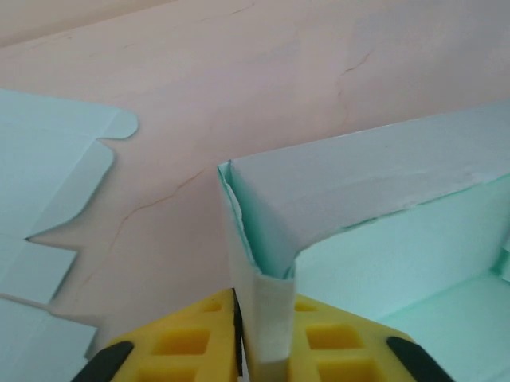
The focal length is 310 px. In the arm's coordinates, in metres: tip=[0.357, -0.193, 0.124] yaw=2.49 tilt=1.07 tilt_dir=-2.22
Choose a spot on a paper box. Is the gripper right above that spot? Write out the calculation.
Paper box: pixel (362, 242)
Where the gripper would land: (263, 357)
Error right in the picture ≈ 0.043 m
Error up in the picture ≈ 0.033 m
Picture right, in the arm's axes = (cos(yaw), sin(yaw)) = (cos(2.49), sin(2.49)) = (-0.795, 0.606)
Picture up, in the arm's axes = (-sin(yaw), cos(yaw)) = (-0.606, -0.795)
Move = error right × picture right + error up × picture up = 0.043 × (-0.795, 0.606) + 0.033 × (-0.606, -0.795) = (-0.054, 0.000) m
Target = tip + move = (0.357, -0.193) + (-0.054, 0.000) = (0.303, -0.193) m
Length of the move = √((-0.054)² + 0.000²) = 0.054 m
Lined up (within 0.02 m)? 0.054 ≥ 0.02, so no
